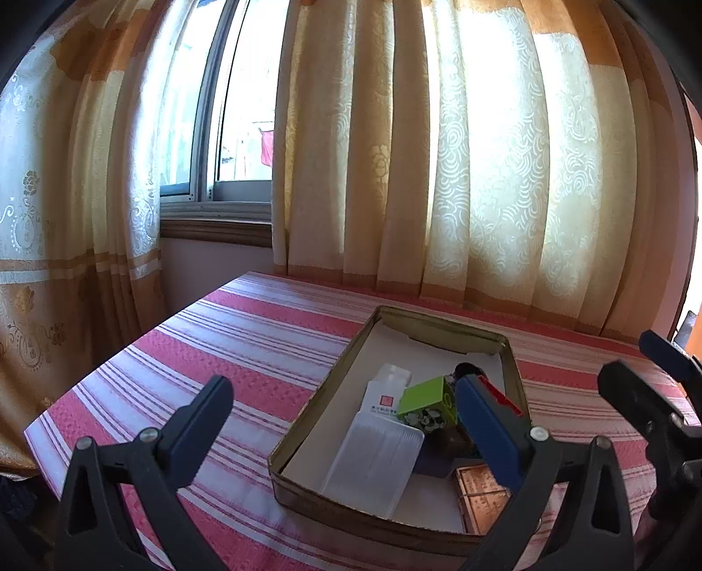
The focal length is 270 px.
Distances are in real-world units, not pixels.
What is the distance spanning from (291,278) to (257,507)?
48.1 cm

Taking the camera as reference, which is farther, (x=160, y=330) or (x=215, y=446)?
(x=160, y=330)

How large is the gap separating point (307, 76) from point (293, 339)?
0.504 meters

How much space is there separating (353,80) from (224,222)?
46.4 cm

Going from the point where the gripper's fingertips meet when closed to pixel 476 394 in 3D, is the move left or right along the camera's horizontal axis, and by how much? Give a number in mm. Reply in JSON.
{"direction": "right", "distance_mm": 50}

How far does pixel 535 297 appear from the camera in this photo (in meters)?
0.475

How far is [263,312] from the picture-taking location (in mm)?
431

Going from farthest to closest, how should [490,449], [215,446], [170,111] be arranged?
[170,111], [215,446], [490,449]

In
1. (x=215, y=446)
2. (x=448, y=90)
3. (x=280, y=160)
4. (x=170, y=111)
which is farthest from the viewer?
(x=170, y=111)

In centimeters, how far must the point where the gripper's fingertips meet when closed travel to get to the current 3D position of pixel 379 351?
21.6

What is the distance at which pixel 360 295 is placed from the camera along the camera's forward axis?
0.530 meters

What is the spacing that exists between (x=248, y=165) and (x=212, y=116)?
0.690ft

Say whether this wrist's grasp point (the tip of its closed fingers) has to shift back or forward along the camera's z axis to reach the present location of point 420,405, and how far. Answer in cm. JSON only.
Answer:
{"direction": "forward", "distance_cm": 5.6}

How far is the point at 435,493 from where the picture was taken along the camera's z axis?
0.167 meters

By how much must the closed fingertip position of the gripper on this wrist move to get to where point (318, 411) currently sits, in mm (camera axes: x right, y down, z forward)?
(-22, 64, 94)

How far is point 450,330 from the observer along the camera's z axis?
355mm

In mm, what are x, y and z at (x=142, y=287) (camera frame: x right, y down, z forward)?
(-596, -37, 635)

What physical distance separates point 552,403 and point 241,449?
377 mm

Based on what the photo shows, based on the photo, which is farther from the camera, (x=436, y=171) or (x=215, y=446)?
(x=436, y=171)

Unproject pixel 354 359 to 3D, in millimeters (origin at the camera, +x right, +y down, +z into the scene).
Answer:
(13, 70, 314)

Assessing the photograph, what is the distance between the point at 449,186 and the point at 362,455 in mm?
432

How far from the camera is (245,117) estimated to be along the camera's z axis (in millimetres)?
640

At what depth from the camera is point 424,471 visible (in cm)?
18.4

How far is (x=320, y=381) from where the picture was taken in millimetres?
297

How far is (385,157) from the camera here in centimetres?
43.6

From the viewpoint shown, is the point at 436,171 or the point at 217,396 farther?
the point at 436,171

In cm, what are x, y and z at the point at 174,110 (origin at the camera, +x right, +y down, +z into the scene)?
(-52.0, -58.6, 54.7)
